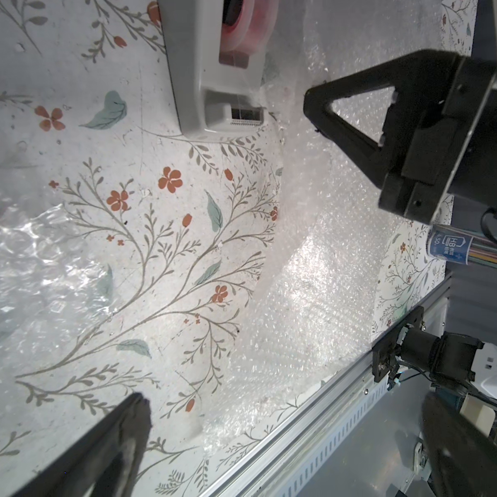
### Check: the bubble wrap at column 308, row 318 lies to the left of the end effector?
no

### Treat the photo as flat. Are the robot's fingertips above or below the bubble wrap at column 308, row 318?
below

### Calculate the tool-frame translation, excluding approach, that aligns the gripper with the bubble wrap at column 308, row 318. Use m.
0.032 right, 0.132 down

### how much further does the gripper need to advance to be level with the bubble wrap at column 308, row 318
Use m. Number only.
0.199

